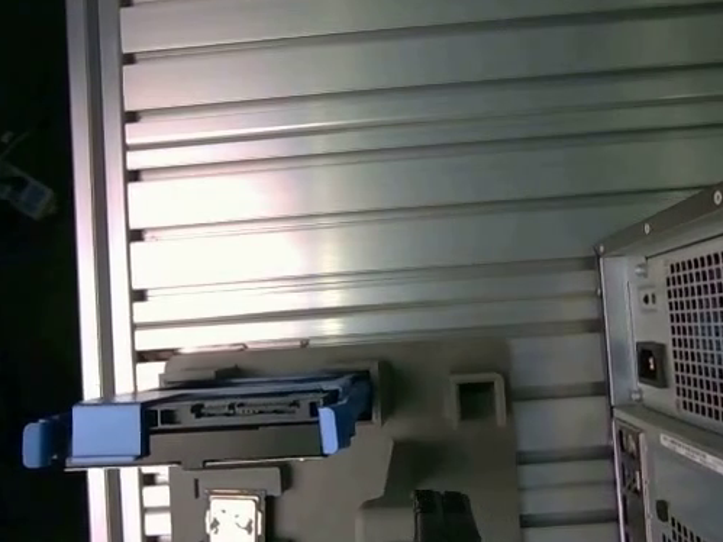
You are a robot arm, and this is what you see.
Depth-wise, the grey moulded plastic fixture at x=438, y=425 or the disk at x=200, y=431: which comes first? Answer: disk
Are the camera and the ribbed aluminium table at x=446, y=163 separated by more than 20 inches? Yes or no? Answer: no
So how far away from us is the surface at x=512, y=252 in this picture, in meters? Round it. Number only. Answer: 0.36
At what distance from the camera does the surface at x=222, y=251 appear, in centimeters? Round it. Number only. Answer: 38
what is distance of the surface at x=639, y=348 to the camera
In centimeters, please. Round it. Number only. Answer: 32
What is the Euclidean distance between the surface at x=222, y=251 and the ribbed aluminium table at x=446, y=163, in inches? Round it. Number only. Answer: 6
